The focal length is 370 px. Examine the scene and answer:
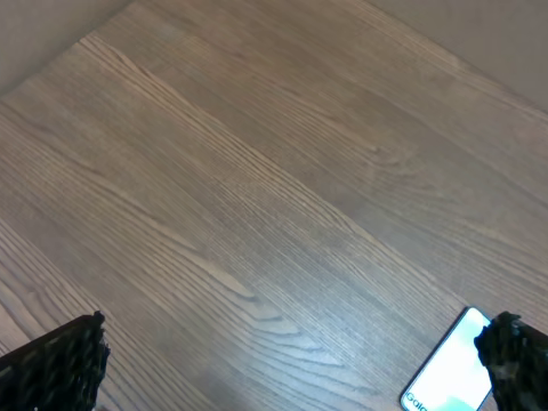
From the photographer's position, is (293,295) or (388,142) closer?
(293,295)

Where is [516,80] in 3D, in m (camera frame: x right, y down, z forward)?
(0.405, -0.209, 0.604)

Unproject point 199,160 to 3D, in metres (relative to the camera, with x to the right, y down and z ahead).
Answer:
(-0.104, -0.063, 0.521)

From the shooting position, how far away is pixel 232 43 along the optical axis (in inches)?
23.73

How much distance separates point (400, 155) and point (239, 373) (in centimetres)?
37.4

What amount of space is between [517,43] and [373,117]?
252 millimetres

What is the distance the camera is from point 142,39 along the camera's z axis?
0.590 m

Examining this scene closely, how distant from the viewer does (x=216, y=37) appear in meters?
0.605

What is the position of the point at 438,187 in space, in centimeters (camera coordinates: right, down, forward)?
(24.2, -2.6, 53.6)

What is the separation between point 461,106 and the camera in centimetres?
59.6

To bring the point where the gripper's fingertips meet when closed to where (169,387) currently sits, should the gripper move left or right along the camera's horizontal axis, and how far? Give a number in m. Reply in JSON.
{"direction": "left", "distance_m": 0.119}

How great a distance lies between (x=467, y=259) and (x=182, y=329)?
1.264ft

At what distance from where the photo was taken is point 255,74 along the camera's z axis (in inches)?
22.97

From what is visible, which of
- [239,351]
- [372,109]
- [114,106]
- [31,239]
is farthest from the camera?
[372,109]

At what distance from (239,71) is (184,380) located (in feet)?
1.453

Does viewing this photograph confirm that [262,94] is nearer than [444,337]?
No

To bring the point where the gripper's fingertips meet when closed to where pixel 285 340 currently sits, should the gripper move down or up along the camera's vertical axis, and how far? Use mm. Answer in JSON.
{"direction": "down", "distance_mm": 128}

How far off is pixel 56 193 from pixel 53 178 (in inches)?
0.91

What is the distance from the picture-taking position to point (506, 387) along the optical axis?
0.272 feet

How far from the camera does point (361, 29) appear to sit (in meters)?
0.639

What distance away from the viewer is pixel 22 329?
0.426 m

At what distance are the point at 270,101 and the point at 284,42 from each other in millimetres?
121

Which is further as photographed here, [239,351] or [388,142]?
[388,142]

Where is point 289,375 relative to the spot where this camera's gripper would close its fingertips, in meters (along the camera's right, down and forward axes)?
(0.017, 0.164, 0.336)

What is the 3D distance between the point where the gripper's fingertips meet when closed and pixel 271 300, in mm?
374

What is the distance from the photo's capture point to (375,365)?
1.447 ft

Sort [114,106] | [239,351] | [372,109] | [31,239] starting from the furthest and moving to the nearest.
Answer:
[372,109]
[114,106]
[31,239]
[239,351]
